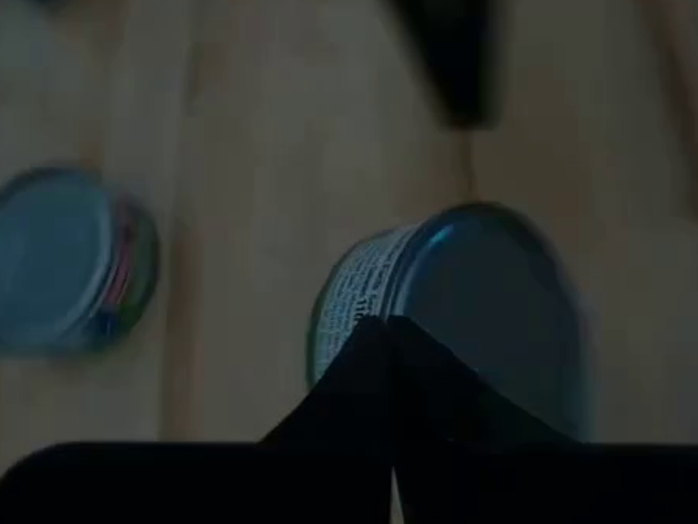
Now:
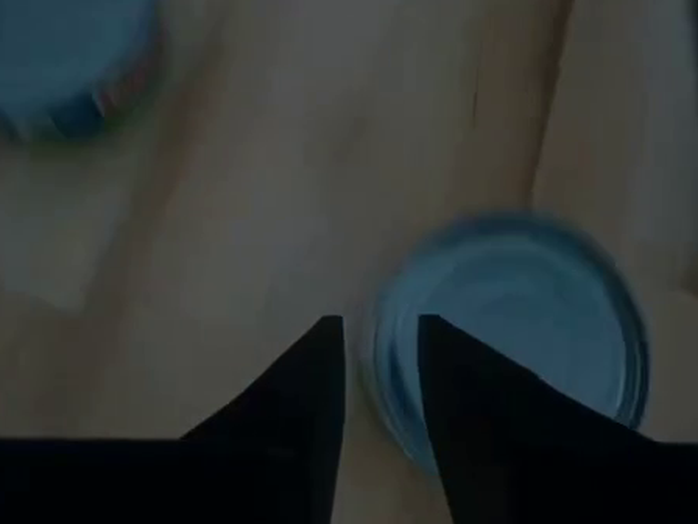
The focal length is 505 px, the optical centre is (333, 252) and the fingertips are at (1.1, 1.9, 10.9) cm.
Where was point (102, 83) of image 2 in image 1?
[99, 292]
